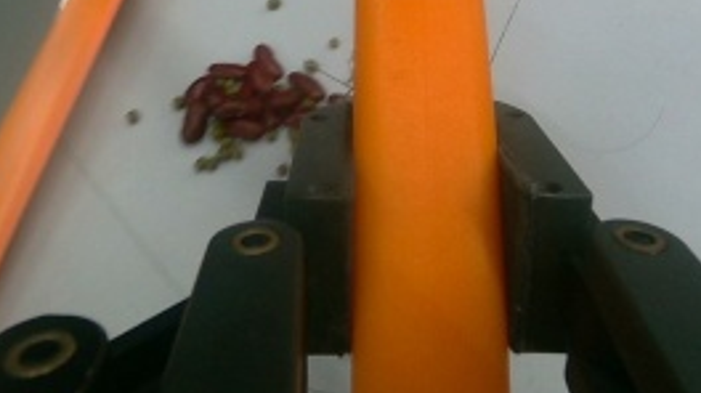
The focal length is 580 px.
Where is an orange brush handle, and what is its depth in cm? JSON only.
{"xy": [428, 280], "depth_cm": 8.0}
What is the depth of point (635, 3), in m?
0.252
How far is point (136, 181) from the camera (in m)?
0.203
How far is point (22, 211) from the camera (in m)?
0.186
